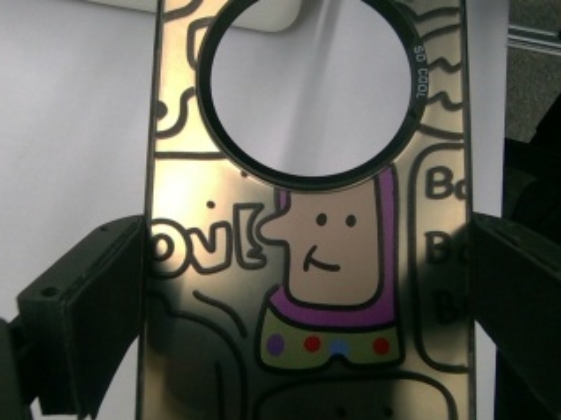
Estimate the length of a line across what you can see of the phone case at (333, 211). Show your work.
Physical size: about 7.0 cm
Endpoints: (147, 211), (468, 211)
Apparent size = 468 - 147 = 321 px
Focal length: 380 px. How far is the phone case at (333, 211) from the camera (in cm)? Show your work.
Distance = focal length * physical size / apparent size = 380 * 7.0 / 321 = 8.3 cm
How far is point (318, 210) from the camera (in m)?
0.081
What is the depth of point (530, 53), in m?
1.041
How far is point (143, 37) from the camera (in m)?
0.265
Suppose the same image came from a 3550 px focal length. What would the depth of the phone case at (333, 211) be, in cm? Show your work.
Distance = focal length * physical size / apparent size = 3550 * 7.0 / 321 = 77.4 cm
